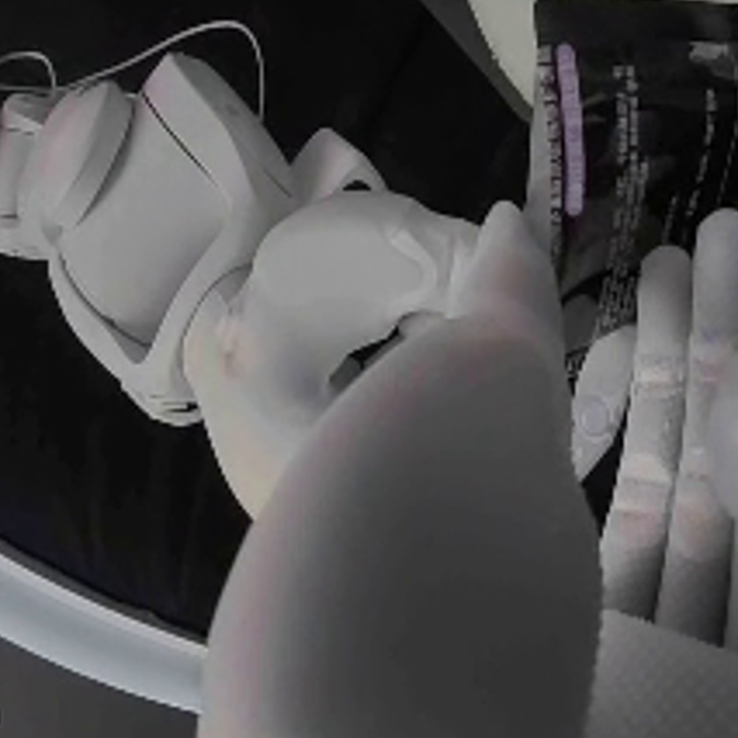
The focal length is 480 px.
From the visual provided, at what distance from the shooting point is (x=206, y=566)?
1398 mm

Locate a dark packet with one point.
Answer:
[708, 168]

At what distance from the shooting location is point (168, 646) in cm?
138.7

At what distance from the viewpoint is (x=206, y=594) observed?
4.690 feet

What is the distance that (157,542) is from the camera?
136.0 cm
